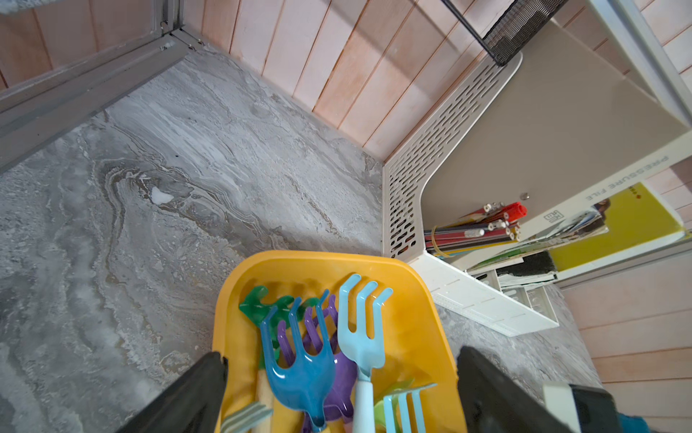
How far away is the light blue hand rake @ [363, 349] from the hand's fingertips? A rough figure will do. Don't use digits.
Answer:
fifteen centimetres
